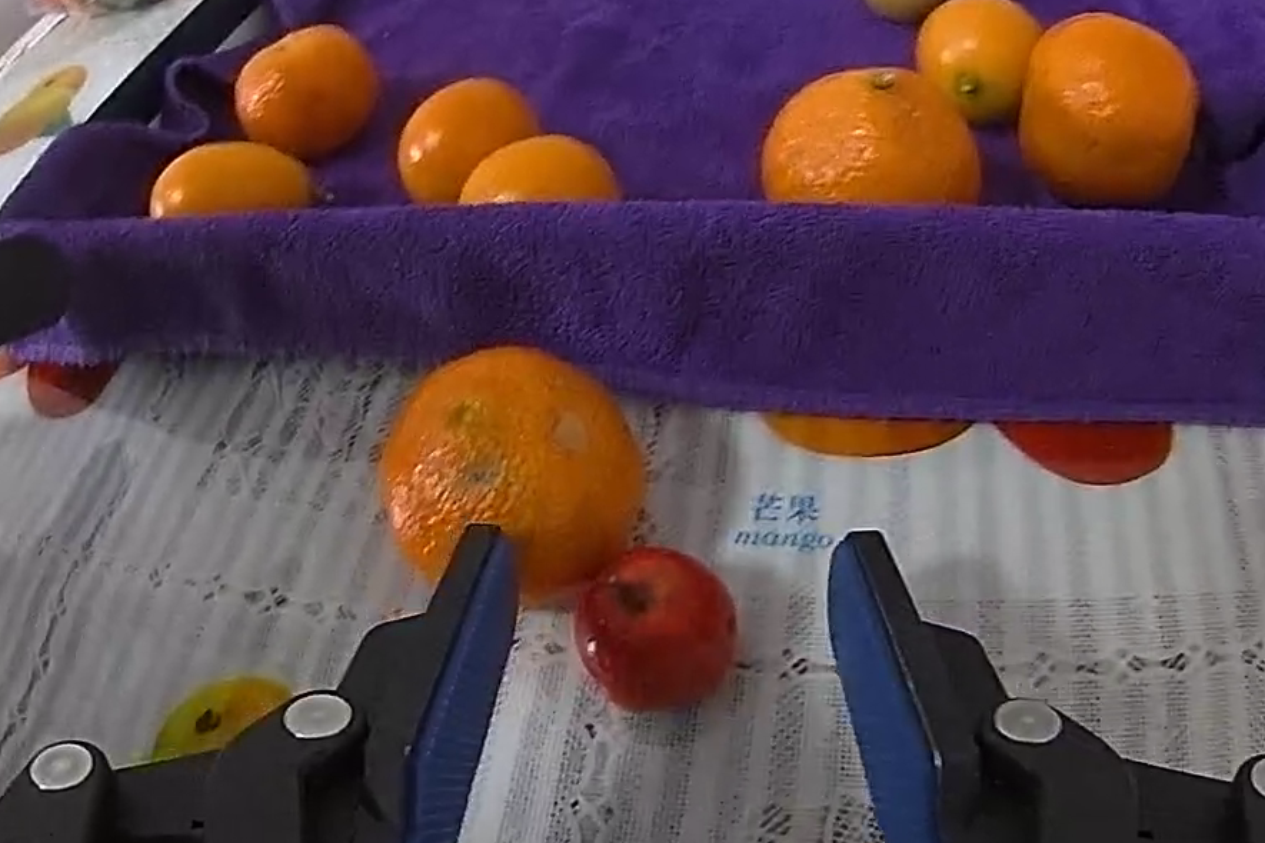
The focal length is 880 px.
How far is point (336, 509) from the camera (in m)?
0.158
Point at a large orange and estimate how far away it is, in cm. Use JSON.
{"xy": [515, 465], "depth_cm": 12.5}
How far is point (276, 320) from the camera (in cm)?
17.1
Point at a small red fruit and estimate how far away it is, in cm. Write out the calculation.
Pixel: (658, 629)
Edge pixels: (573, 629), (736, 629)
Size in pixels = 736 - 573 = 163 px
Real size ≈ 2.3 cm
Distance from the camera = focal length * real size / size in pixels = 880 * 2.3 / 163 = 12.4 cm
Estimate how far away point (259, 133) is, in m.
0.218
